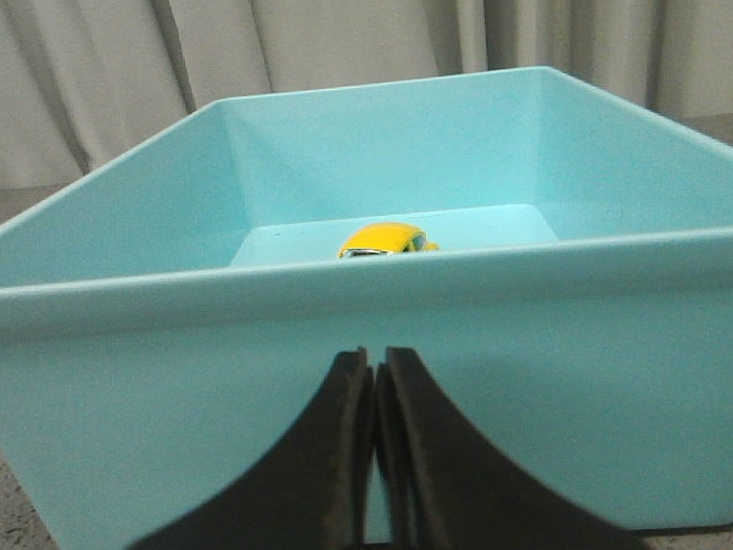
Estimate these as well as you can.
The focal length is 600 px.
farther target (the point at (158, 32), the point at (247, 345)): the point at (158, 32)
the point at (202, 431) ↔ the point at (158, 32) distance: 54 cm
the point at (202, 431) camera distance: 16 cm
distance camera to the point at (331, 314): 14 cm
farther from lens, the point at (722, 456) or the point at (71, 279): the point at (71, 279)
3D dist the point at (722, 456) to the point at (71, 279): 21 cm
